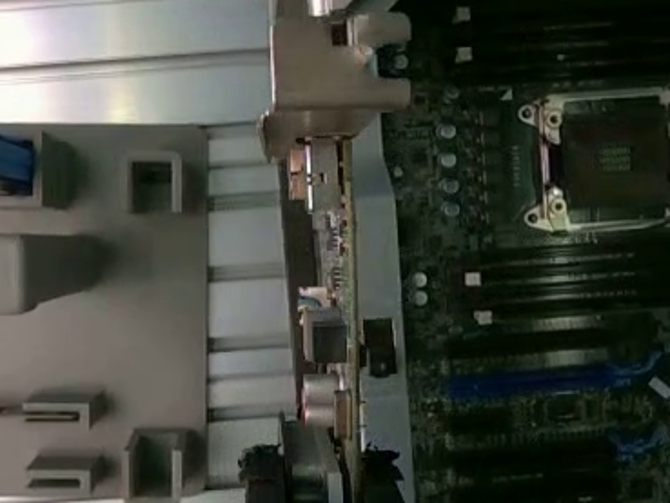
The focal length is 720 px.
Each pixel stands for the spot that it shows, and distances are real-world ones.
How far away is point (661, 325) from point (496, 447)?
11.2cm

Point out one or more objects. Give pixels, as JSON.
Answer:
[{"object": "gpu", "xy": [324, 275]}]

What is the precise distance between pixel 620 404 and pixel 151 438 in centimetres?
25.7

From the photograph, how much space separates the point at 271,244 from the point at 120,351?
10.3cm

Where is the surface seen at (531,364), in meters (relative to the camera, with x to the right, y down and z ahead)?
(0.105, 0.061, 0.394)

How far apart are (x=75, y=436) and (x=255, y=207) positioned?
0.531 ft

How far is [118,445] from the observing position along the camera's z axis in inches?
15.26

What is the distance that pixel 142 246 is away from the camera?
0.388 meters

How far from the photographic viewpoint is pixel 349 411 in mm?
150

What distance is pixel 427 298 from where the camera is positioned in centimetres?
38.9

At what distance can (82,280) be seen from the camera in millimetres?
363

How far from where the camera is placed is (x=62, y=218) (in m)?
0.384

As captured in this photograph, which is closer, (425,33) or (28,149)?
(28,149)

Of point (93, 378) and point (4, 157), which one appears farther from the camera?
point (93, 378)

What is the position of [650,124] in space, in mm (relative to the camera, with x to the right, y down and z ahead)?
(168, -68, 396)

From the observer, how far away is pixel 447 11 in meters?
0.379

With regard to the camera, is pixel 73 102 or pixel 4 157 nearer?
pixel 4 157

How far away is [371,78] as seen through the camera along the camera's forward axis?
0.135 metres
